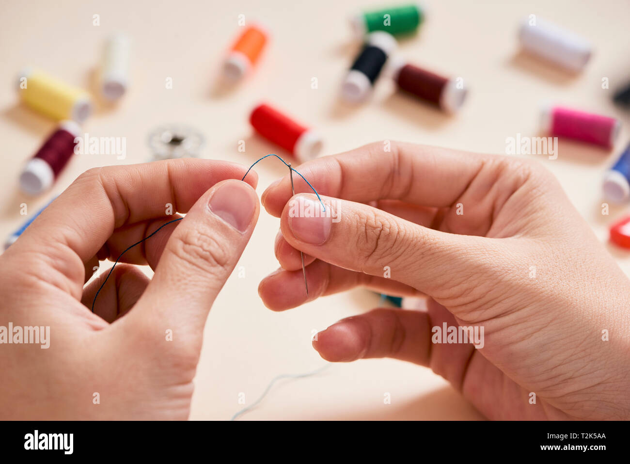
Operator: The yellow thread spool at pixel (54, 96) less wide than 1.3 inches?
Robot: yep
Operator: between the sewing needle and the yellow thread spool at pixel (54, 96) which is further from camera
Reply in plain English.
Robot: The more distant is the yellow thread spool.
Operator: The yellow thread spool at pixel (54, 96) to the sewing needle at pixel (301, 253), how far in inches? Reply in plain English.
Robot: Around 5.6 inches, point to point.
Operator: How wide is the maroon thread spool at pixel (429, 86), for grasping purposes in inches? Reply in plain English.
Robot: Best guess: 0.5 inches.
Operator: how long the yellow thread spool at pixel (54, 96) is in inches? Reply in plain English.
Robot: Probably 1.3 inches.
